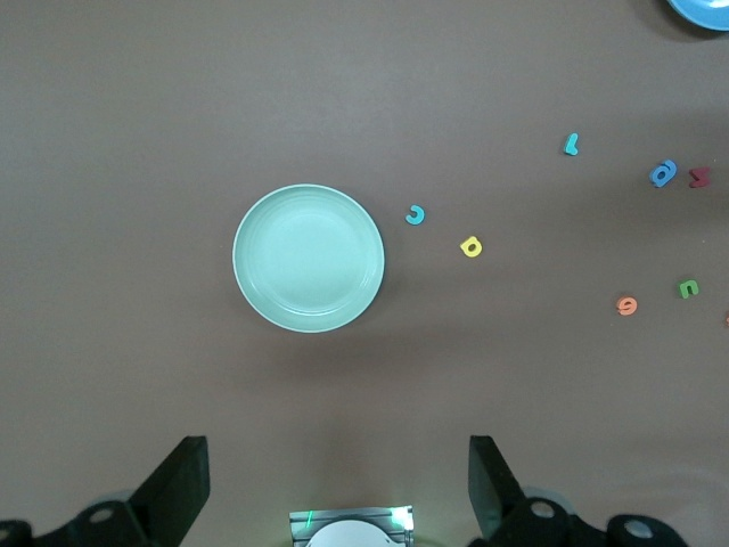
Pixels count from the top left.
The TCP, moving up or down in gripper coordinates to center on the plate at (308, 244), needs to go 7.0 cm up.
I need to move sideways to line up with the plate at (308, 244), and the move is 7.1 cm to the left.
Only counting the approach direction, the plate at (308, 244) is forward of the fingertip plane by 43.5 cm.
